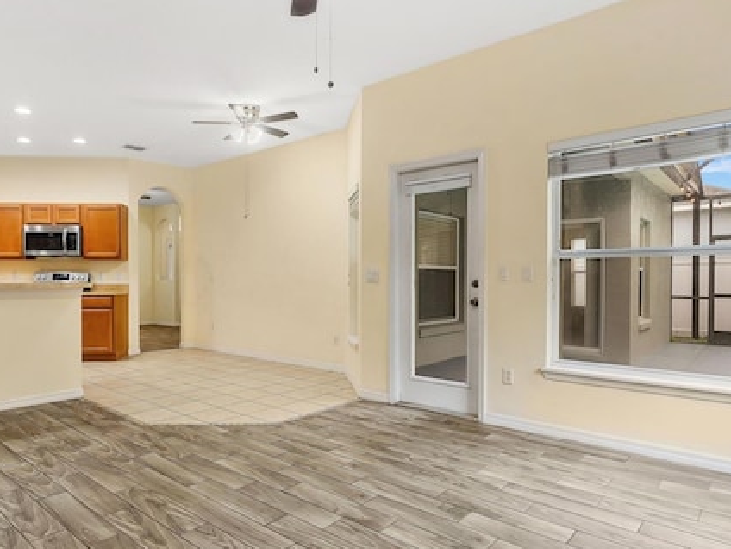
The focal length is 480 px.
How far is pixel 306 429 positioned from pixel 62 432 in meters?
1.82

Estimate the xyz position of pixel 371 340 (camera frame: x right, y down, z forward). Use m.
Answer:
(0.03, 0.63, 4.54)

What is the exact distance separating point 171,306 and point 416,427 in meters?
8.57

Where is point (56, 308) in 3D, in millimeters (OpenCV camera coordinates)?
(-2904, 317, 4138)

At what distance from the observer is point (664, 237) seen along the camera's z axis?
3421 mm

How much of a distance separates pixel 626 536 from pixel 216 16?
12.5 feet

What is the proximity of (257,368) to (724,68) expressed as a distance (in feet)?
16.8

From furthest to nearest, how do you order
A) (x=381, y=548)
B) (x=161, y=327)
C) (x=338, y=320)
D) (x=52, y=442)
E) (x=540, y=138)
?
1. (x=161, y=327)
2. (x=338, y=320)
3. (x=540, y=138)
4. (x=52, y=442)
5. (x=381, y=548)

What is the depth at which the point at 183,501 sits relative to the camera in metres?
2.32

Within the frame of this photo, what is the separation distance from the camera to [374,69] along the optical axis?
13.9 feet

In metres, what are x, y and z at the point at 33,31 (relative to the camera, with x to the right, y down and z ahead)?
(-2.47, -1.80, 3.29)

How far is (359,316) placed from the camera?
15.3 ft

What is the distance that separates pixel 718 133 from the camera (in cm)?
316

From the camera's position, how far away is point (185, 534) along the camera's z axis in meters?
2.02

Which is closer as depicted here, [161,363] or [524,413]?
[524,413]

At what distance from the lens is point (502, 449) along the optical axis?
329 cm

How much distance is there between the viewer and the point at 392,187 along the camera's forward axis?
4.41 m

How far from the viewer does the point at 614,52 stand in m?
3.40

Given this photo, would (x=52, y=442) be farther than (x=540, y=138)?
No

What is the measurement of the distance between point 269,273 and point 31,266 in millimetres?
3593

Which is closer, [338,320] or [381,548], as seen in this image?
[381,548]

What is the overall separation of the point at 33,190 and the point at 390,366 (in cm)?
596

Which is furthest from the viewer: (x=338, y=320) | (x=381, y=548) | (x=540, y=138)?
(x=338, y=320)
